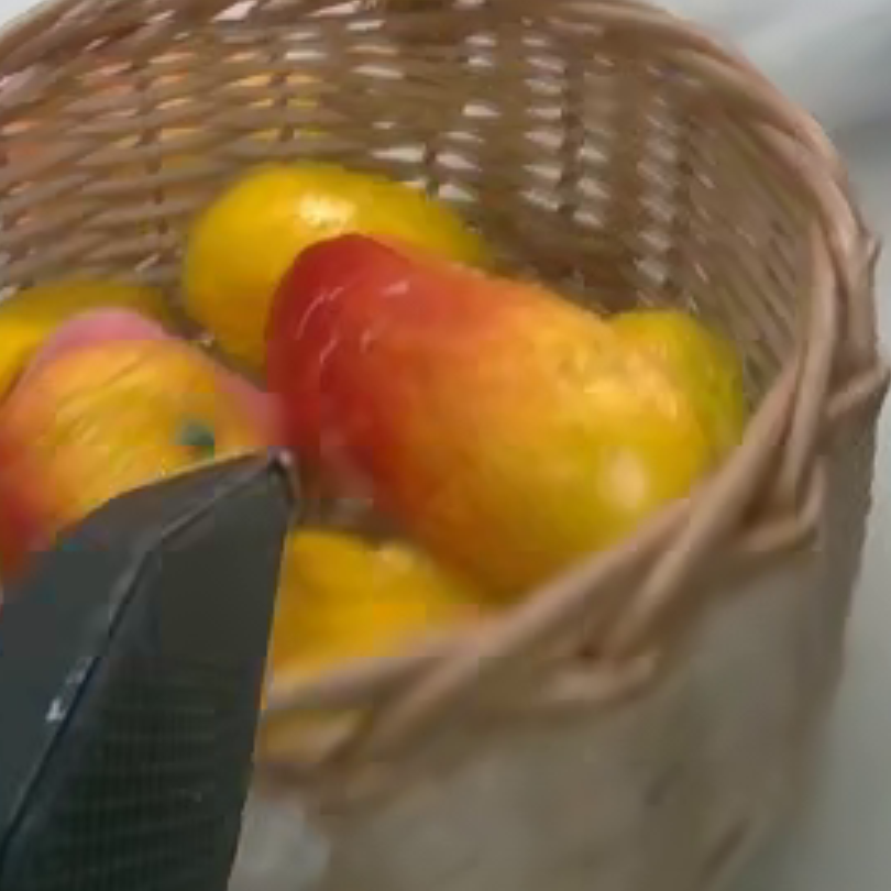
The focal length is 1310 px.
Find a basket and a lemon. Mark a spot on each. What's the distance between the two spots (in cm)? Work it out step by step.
Basket: at (536, 790), depth ≈ 15.3 cm
Lemon: at (278, 209), depth ≈ 27.5 cm
Gap in the image plane ≈ 10.4 cm
Depth gap = 27.5 - 15.3 = 12.2 cm
Straight-line distance = √(gap in the image plane² + depth gap²) = √(10.4² + 12.2²) = 16.0 cm
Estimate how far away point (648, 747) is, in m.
0.16
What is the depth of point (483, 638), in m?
0.14
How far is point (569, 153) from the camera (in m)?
0.30
